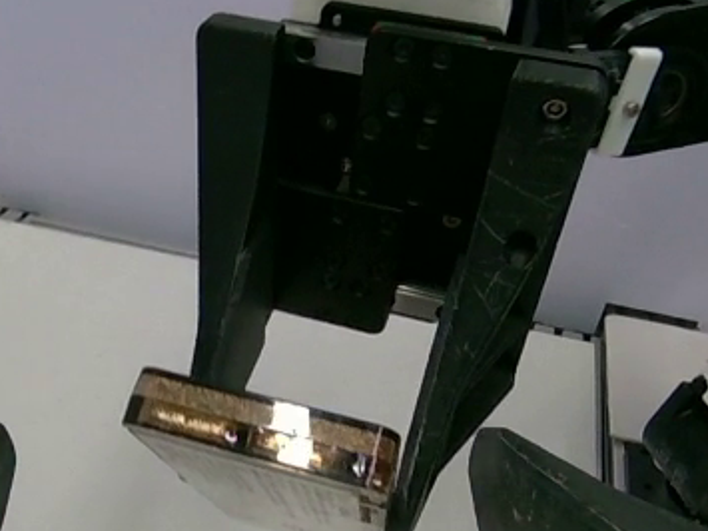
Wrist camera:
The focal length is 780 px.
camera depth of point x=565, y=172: 0.199 m
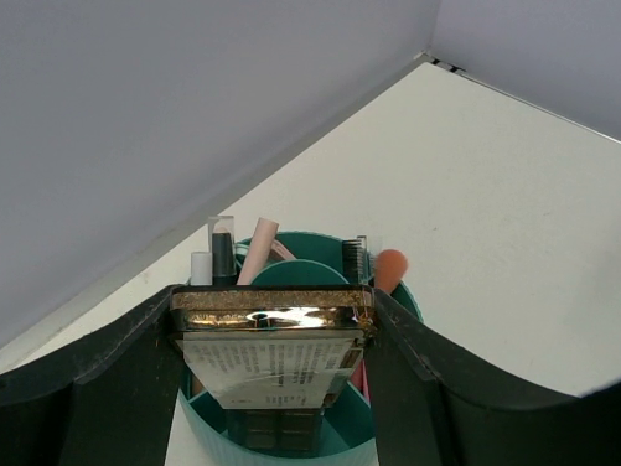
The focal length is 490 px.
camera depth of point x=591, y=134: 0.597 m
